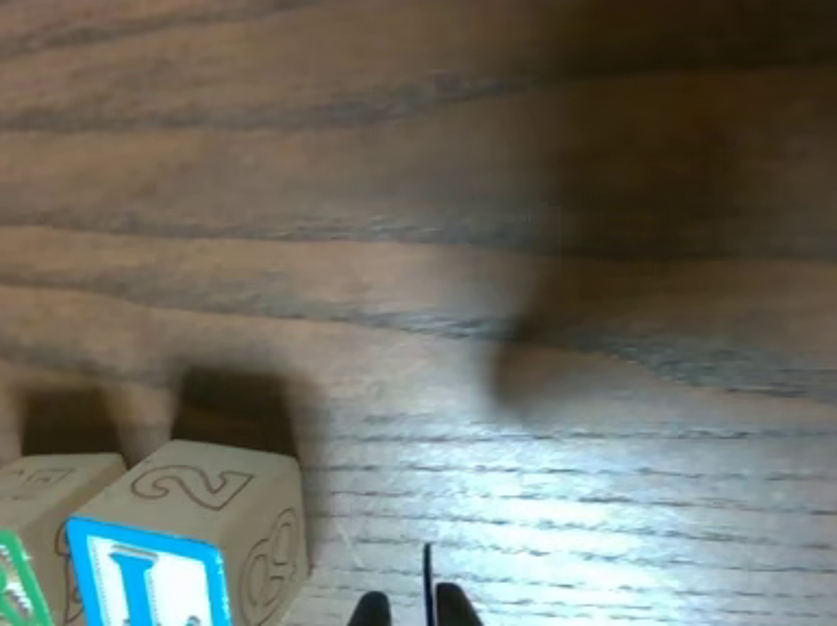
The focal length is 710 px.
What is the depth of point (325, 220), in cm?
11.6
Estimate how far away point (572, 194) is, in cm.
10.3
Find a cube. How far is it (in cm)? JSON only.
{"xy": [190, 546], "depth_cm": 11.1}
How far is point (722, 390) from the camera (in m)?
0.106
